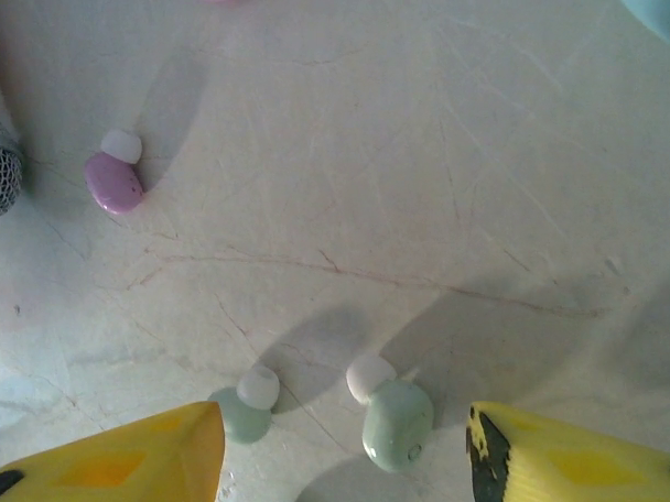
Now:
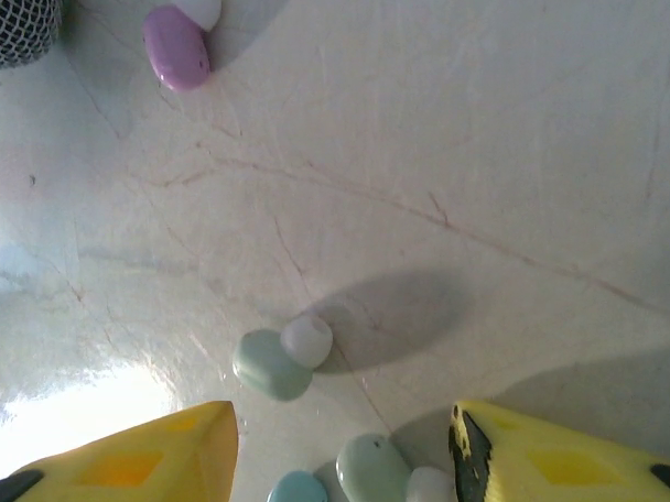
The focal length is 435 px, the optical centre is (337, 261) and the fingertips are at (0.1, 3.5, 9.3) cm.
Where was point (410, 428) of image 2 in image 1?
[354, 439]
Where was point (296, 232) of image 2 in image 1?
[234, 303]
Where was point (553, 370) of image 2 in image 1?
[438, 362]
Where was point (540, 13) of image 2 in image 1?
[355, 108]
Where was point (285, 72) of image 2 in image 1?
[198, 182]
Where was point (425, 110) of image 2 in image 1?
[300, 189]
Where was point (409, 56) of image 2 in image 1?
[280, 154]
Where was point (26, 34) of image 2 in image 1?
out of view
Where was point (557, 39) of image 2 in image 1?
[370, 124]
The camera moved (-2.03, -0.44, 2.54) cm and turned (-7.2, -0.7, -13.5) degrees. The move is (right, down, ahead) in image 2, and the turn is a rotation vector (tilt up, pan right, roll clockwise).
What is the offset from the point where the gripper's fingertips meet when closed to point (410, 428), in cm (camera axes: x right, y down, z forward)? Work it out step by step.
Same point in image 1: (354, 439)
Lens distortion: small
With the camera's turn undone = (354, 439) rotated by (7.2, 0.7, 13.5) degrees = (324, 378)
Parallax in x = 324 - 410 = -86 px
Pixels from centre = 324 - 337 = -13 px
Depth = (focal length * move right - pixels from centre * move ahead) / parallax = (435 * (-2.03) - (-13) * 2.54) / (-86) = (-883.05 - (-33.02)) / (-86) = -850.03 / (-86) = 9.9 cm
Right of the camera = (x - centre x) * depth / focal length = (410 - 337) * 9.9 / 435 = 1.7 cm
Down from the camera = (y - centre y) * depth / focal length = (428 - 261) * 9.9 / 435 = 3.8 cm
Offset = (right, down, depth) - fingertips = (1.7, 3.8, 9.9) - (0.1, 3.5, 9.3) = (1.6, 0.3, 0.6) cm
If I closed now, would that point be between the fingertips? yes
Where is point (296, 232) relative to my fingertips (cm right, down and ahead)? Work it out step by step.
Same point in image 1: (234, 303)
Lens distortion: small
With the camera's turn undone = (234, 303) rotated by (7.2, 0.7, 13.5) degrees = (239, 224)
Parallax in x = 239 - 296 = -57 px
Pixels from centre = 239 - 337 = -98 px
Depth = (focal length * move right - pixels from centre * move ahead) / parallax = (435 * (-2.03) - (-98) * 2.54) / (-57) = (-883.05 - (-248.92)) / (-57) = -634.13 / (-57) = 11.1 cm
Right of the camera = (x - centre x) * depth / focal length = (296 - 337) * 11.1 / 435 = -1.0 cm
Down from the camera = (y - centre y) * depth / focal length = (232 - 261) * 11.1 / 435 = -0.7 cm
Offset = (right, down, depth) - fingertips = (-1.0, -0.7, 11.1) - (0.1, 3.5, 9.3) = (-1.1, -4.2, 1.8) cm
If I closed now, would that point be between the fingertips? no
